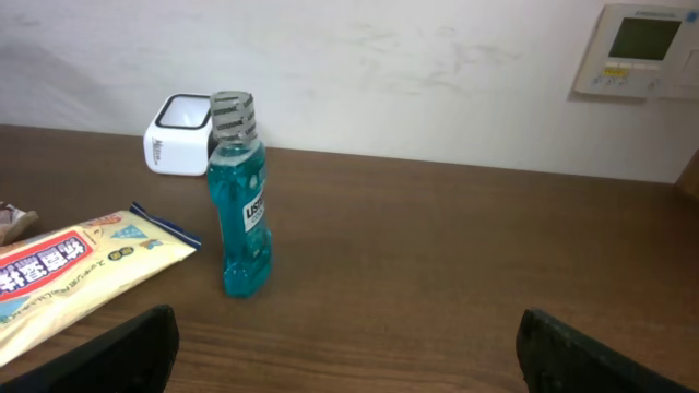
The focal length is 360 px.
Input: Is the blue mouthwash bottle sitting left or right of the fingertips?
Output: Left.
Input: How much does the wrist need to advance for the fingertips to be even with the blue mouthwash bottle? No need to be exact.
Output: 18 cm.
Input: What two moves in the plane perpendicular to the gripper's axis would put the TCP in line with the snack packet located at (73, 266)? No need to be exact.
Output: Left 23 cm and down 10 cm.
